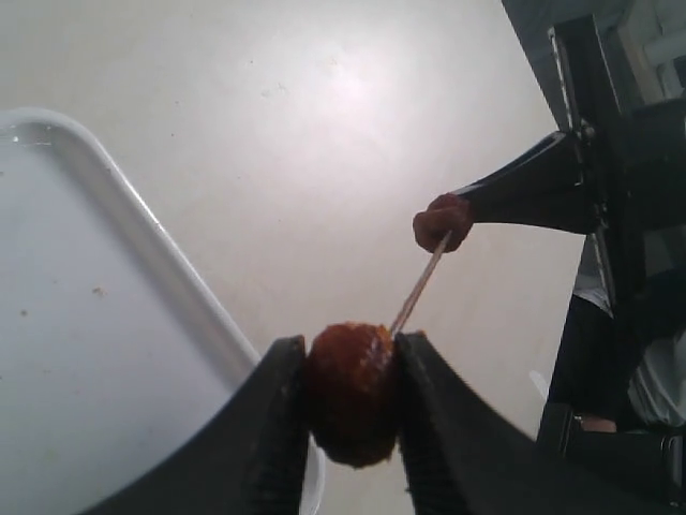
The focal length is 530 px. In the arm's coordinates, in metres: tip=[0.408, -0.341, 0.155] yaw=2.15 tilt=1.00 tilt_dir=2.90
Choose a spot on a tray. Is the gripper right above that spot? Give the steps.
Tray: at (122, 354)
Going straight down, the gripper lands at: (48, 372)
Gap right in the image ≈ 0.031 m
Gap up in the image ≈ 0.009 m
Image right, in the arm's axes = (cos(yaw), sin(yaw)) = (cos(2.15), sin(2.15)) = (-0.547, 0.837)
Image up, in the arm's axes = (-sin(yaw), cos(yaw)) = (-0.837, -0.547)
Move = gap right × image right + gap up × image up = 0.031 × (-0.547, 0.837) + 0.009 × (-0.837, -0.547) = (-0.024, 0.021) m
New position = tip + move = (0.408, -0.341) + (-0.024, 0.021) = (0.384, -0.320) m
Length of the move = √((-0.024)² + 0.021²) = 0.032 m
Lined up (within 0.02 m)? 0.032 ≥ 0.02, so no
